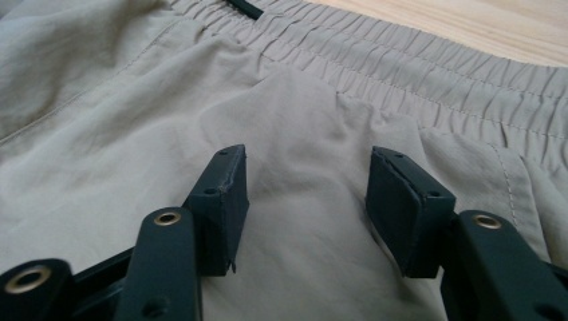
Is the distance from the camera to pixel (174, 60) greater than the distance to pixel (395, 238)? Return a boolean.
true
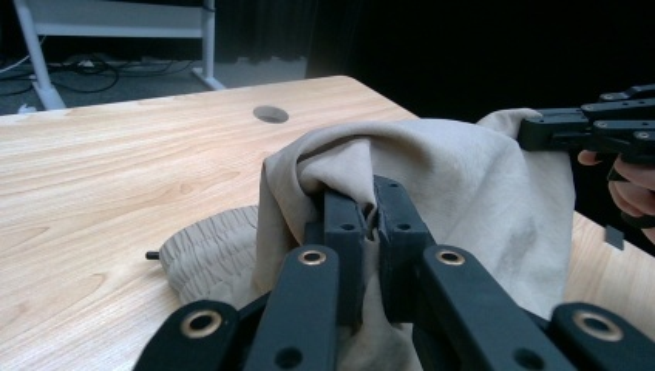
Is the distance from the camera to pixel (363, 62) greater than the distance to pixel (102, 299)? Return a boolean.
true
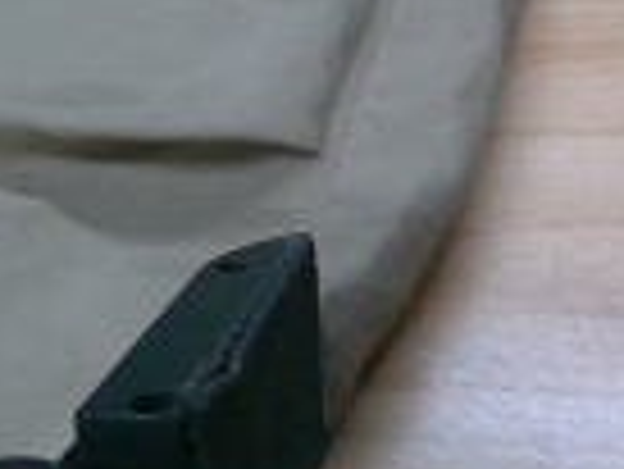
Is the distance from the camera to pixel (485, 184) greater than the distance to pixel (2, 47)? Return a boolean.
false
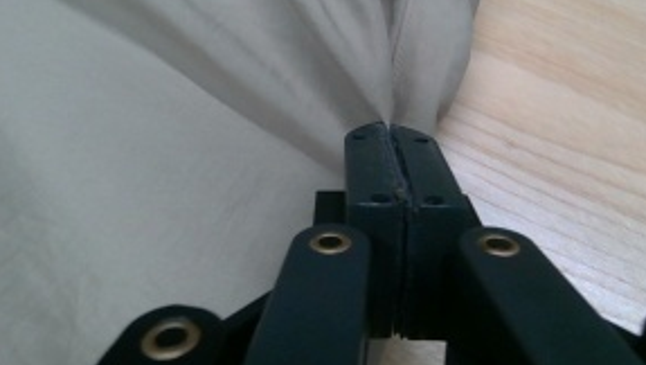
Is the distance from the camera to the cloth at (365, 50) greater than the distance to pixel (543, 1)? Return a boolean.
false
